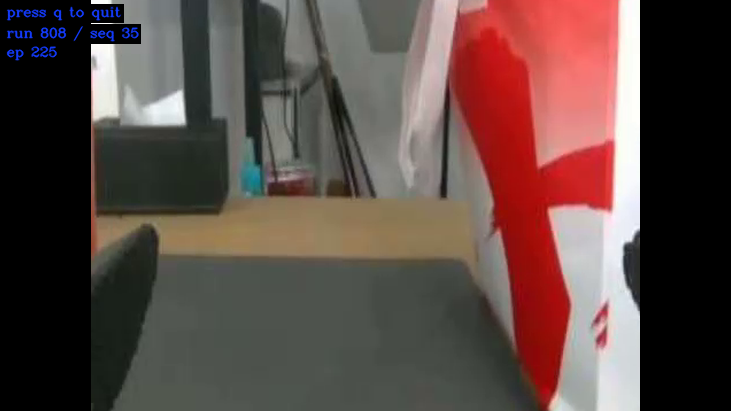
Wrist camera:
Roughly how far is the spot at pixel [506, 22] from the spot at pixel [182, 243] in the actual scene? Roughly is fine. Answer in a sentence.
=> The spot at pixel [506, 22] and the spot at pixel [182, 243] sit about 48 centimeters from each other.
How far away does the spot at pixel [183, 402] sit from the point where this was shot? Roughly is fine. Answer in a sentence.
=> In camera coordinates, the spot at pixel [183, 402] has a depth of 40 centimeters.
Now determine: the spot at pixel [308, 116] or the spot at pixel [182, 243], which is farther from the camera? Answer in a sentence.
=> Comparing how far the spot at pixel [308, 116] and the spot at pixel [182, 243] are from the camera, the farther is the spot at pixel [308, 116].
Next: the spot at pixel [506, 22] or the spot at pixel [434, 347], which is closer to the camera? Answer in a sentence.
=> Between the spot at pixel [506, 22] and the spot at pixel [434, 347], the one that comes first in depth is the spot at pixel [506, 22].
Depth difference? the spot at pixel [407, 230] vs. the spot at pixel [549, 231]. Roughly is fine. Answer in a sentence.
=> From the camera, the spot at pixel [407, 230] is more distant than the spot at pixel [549, 231] by 44 centimeters.
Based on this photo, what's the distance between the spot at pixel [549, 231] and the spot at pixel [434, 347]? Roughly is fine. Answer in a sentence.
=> The vector from the spot at pixel [549, 231] to the spot at pixel [434, 347] has a length of 16 centimeters.
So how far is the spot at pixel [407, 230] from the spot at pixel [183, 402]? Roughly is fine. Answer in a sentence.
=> The Euclidean distance from the spot at pixel [407, 230] to the spot at pixel [183, 402] measures 45 centimeters.
